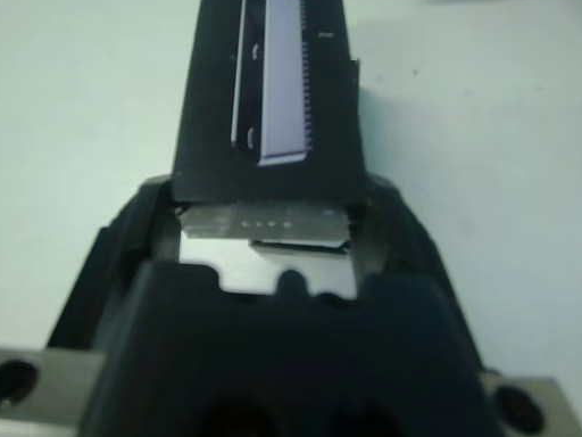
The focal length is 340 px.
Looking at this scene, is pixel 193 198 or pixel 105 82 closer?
pixel 193 198

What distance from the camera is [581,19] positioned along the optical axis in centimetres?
19.4

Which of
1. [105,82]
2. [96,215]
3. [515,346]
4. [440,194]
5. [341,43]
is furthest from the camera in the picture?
[105,82]

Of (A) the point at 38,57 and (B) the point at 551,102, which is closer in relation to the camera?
(B) the point at 551,102

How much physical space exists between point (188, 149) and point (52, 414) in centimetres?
7.3

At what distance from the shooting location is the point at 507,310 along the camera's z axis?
0.157 m

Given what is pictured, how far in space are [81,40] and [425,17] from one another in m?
0.247

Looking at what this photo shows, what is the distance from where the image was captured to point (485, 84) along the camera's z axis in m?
0.190

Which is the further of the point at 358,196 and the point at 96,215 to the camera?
the point at 96,215

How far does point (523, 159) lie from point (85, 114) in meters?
0.266

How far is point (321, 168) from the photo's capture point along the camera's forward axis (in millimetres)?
97

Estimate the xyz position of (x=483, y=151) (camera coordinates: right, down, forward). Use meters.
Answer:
(0.098, -0.034, 0.179)

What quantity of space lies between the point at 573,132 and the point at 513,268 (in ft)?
0.258

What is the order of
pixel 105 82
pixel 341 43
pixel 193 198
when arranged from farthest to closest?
pixel 105 82 > pixel 341 43 > pixel 193 198

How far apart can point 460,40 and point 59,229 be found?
266 mm

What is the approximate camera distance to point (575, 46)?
0.624 feet

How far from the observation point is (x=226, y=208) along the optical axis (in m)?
0.095

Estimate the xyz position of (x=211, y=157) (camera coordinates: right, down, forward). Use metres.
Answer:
(-0.024, -0.018, 0.098)

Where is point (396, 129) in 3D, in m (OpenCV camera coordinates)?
(0.058, -0.049, 0.189)

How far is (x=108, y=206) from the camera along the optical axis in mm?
197

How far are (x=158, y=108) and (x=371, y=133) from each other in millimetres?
137

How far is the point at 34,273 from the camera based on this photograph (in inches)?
7.49

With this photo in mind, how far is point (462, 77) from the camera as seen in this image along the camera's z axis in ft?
0.634
